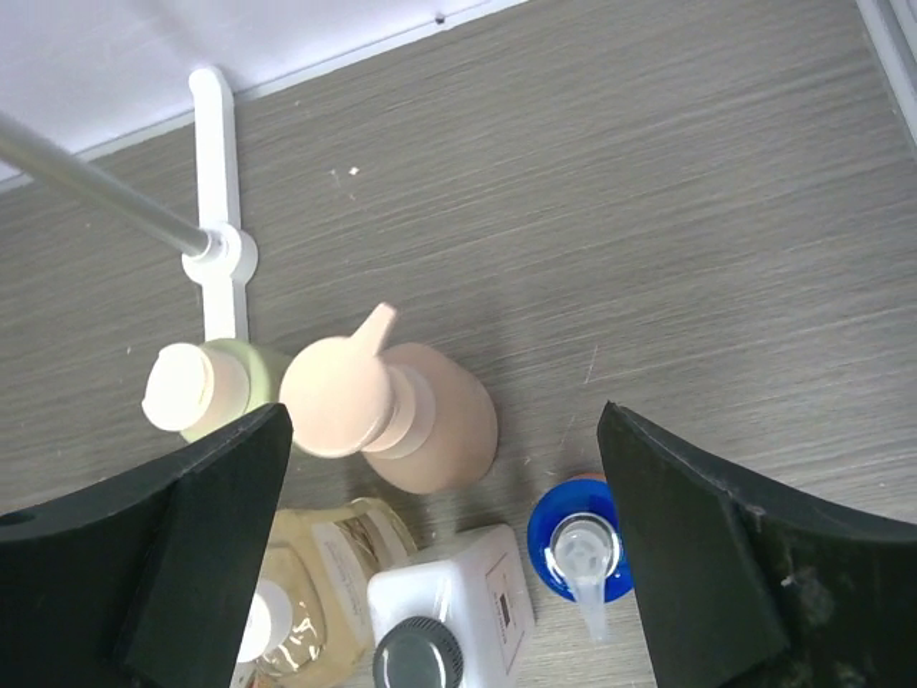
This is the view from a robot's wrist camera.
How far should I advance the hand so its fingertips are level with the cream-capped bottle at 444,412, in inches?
~3.1in

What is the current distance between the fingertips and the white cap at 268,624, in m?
~0.155m

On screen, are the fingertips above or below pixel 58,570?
above

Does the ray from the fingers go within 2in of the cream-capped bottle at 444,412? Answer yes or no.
no

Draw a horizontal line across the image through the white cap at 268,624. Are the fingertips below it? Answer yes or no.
no

